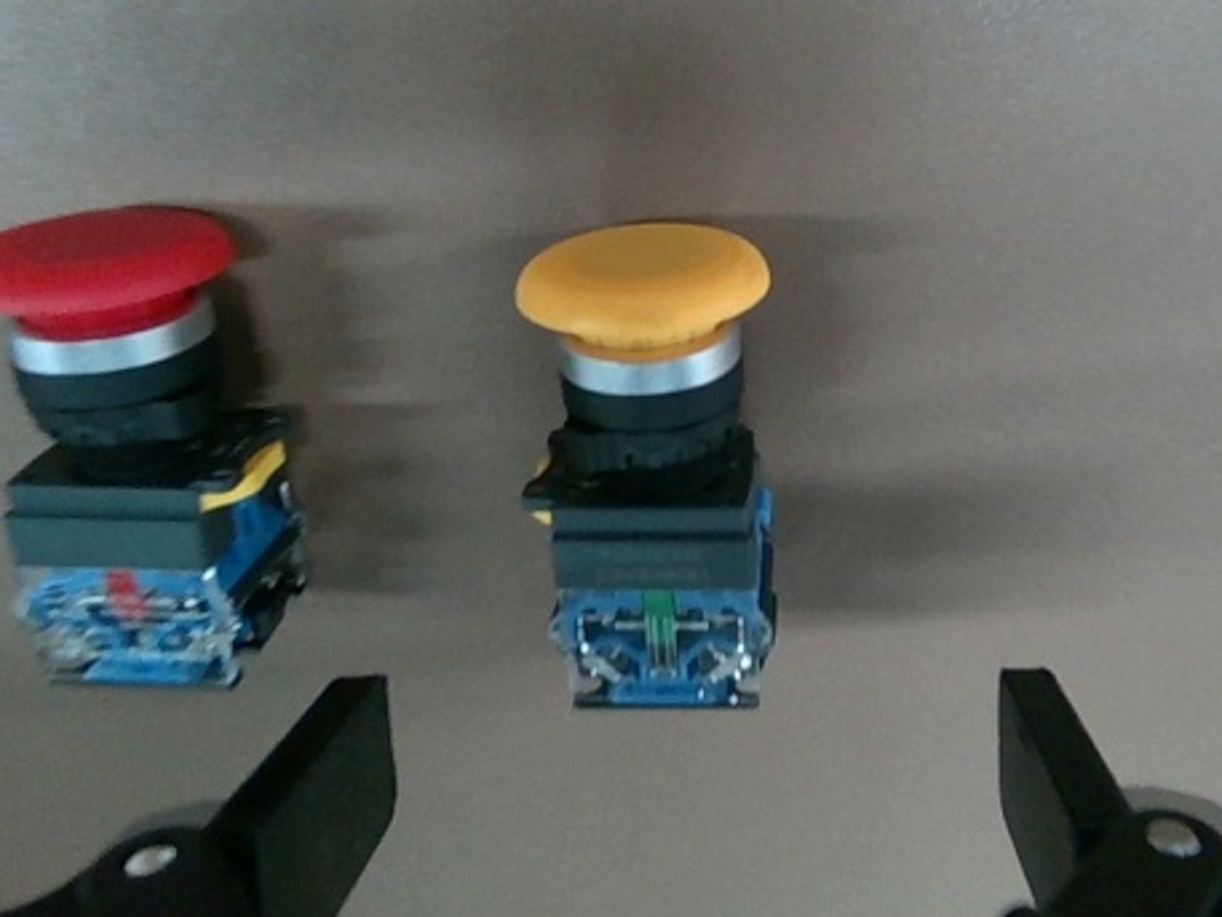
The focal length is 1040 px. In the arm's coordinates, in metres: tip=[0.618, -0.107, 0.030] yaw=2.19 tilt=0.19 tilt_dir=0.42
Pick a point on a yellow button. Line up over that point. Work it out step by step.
Yellow button: at (645, 471)
Spot straight below the gripper: (701, 644)
Gap right in the image ~ -0.008 m
Gap up in the image ~ 0.032 m
Image right, in the arm's axes = (cos(yaw), sin(yaw)) = (cos(2.19), sin(2.19)) = (-0.580, 0.814)
Image up, in the arm's axes = (-sin(yaw), cos(yaw)) = (-0.814, -0.580)
Move = gap right * image right + gap up * image up = -0.008 * (-0.580, 0.814) + 0.032 * (-0.814, -0.580) = (-0.021, -0.025) m
New position = tip + move = (0.618, -0.107) + (-0.021, -0.025) = (0.597, -0.132) m
Distance to move = sqrt((-0.021)**2 + (-0.025)**2) = 0.033 m
Lined up before the move (within 0.02 m)? 0.033 >= 0.02, so no
